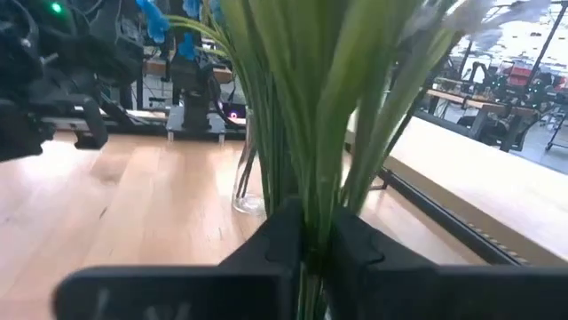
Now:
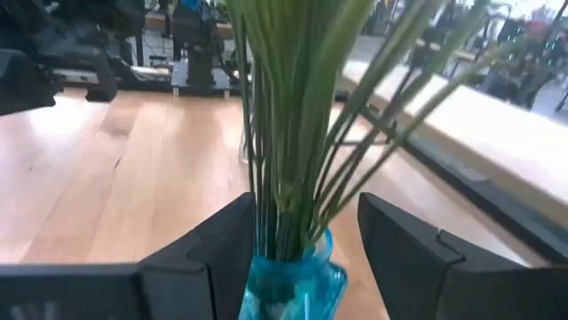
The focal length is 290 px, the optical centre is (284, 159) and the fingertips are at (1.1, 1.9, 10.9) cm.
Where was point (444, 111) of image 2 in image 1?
[434, 155]
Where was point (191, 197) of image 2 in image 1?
[180, 248]
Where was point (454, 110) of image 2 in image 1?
[444, 154]
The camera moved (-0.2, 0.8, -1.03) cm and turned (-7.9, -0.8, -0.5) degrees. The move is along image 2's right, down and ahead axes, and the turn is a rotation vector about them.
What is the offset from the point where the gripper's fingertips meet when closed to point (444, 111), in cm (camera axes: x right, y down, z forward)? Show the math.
In image 1: (434, 155)
Lens distortion: small
Without the rotation = (434, 155) rotated by (7.9, 0.8, 0.5) degrees = (441, 116)
Parallax in y = 116 - 111 = 5 px, too small to triangulate
Depth by eye ≈ 27.1 cm
Right of the camera = (x - centre x) * depth / focal length = (444 - 284) * 27.1 / 290 = 15.0 cm
Down from the camera = (y - centre y) * depth / focal length = (111 - 159) * 27.1 / 290 = -4.5 cm
Offset = (right, down, depth) - fingertips = (15.0, -4.5, 27.1) - (1.1, 1.9, 10.9) = (13.9, -6.4, 16.2) cm
Is that point where the fingertips would close? no
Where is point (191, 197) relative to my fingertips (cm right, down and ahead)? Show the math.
In image 1: (180, 248)
Lens distortion: small
Without the rotation = (180, 248) rotated by (7.9, 0.8, 0.5) degrees = (187, 205)
Parallax in y = 205 - 197 = 8 px, too small to triangulate
Depth by eye ≈ 33.1 cm
Right of the camera = (x - centre x) * depth / focal length = (191 - 284) * 33.1 / 290 = -10.6 cm
Down from the camera = (y - centre y) * depth / focal length = (197 - 159) * 33.1 / 290 = 4.3 cm
Offset = (right, down, depth) - fingertips = (-10.6, 4.3, 33.1) - (1.1, 1.9, 10.9) = (-11.7, 2.4, 22.2) cm
Is that point where the fingertips would close? no
